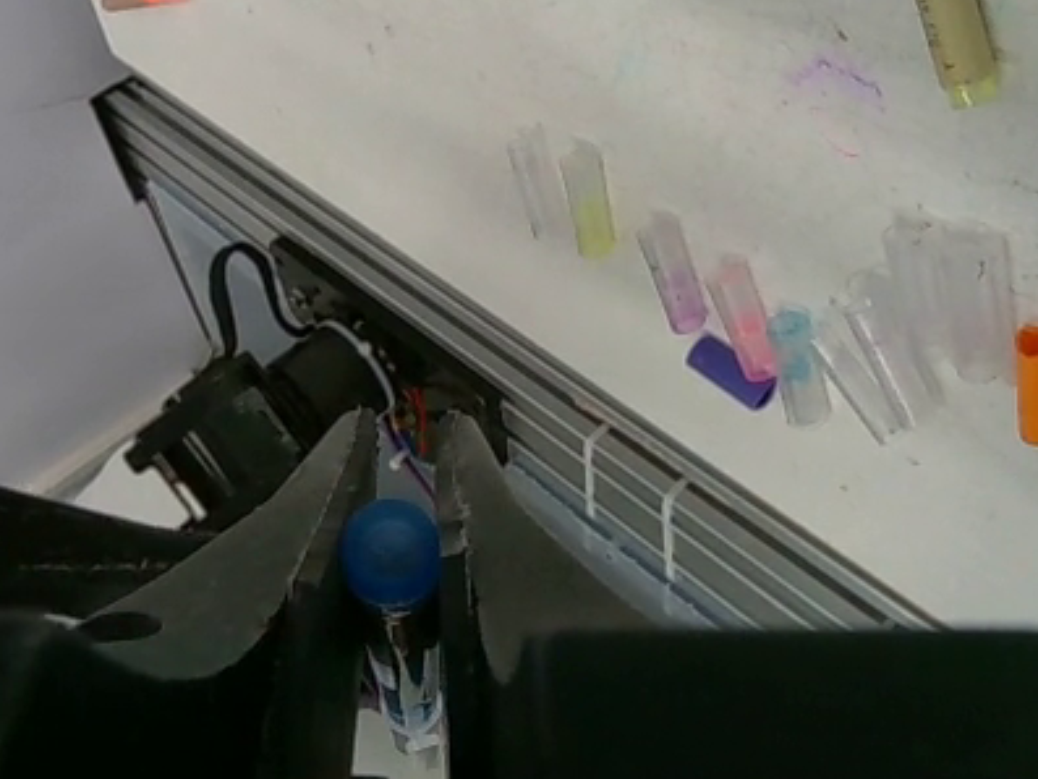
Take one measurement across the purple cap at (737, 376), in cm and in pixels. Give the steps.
True size ~ 3.2 cm
Edge pixels: (694, 345), (770, 401)
Size in the image = sqrt((770 - 694)**2 + (401 - 345)**2) = 94 px
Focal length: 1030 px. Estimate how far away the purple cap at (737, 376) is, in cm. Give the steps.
Depth = focal length * true size / size in the image = 1030 * 3.2 / 94 = 35.1 cm
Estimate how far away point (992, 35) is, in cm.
22.2
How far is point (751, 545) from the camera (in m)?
0.430
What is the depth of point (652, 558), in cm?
50.0
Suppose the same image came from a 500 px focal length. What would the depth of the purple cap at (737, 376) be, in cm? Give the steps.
Depth = focal length * true size / size in the image = 500 * 3.2 / 94 = 17.0 cm
